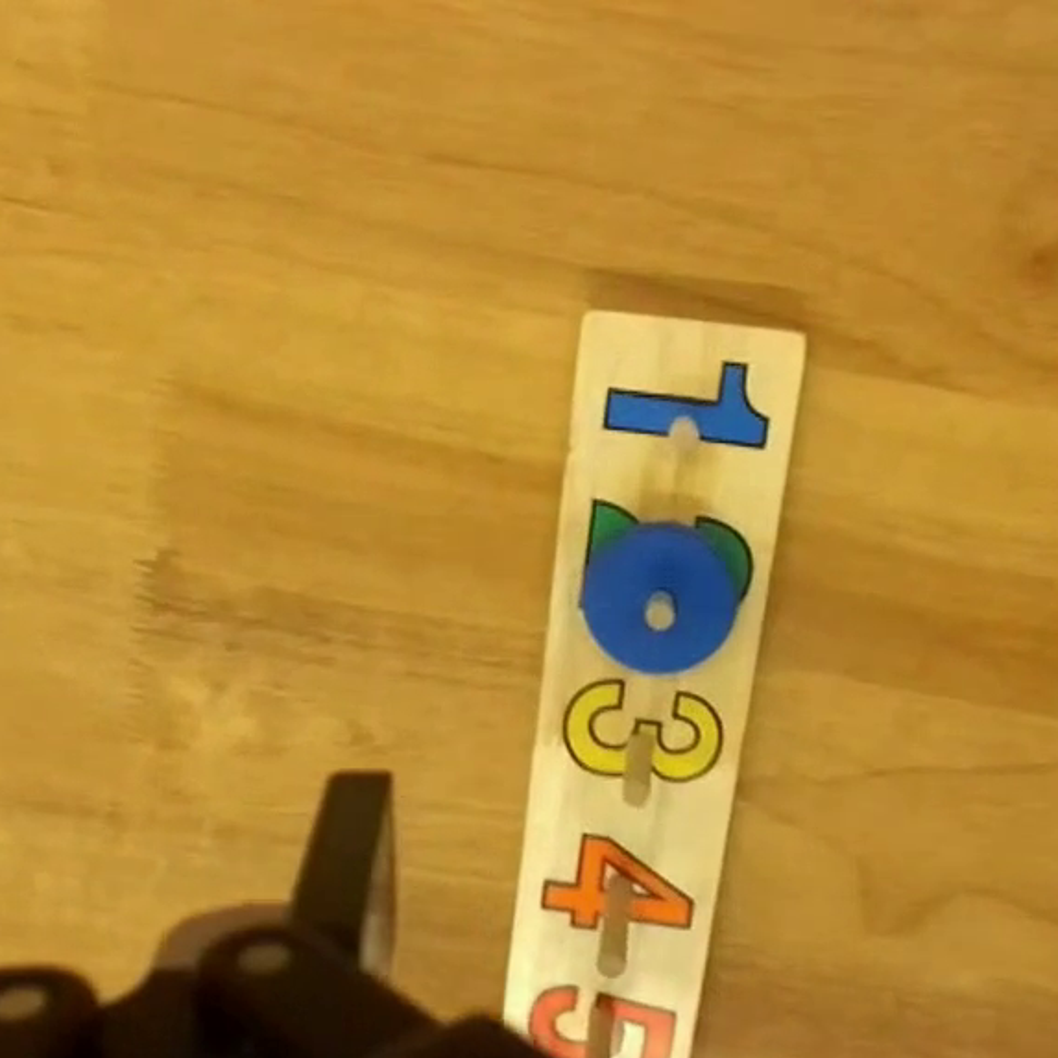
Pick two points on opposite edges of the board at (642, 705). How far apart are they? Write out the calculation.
True size ≈ 5.5 cm
Edges: (539, 691), (748, 721)
Apparent size = sqrt((748 - 539)^2 + (721 - 691)^2) = 211 px
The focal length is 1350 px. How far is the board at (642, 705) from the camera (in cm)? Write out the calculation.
Distance from the camera = focal length * true size / apparent size = 1350 * 5.5 / 211 = 35.2 cm
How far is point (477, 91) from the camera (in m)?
0.316
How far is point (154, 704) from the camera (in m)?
0.374
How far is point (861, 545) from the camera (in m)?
0.340
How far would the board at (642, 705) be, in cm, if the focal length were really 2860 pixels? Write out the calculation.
Distance from the camera = focal length * true size / apparent size = 2860 * 5.5 / 211 = 74.5 cm
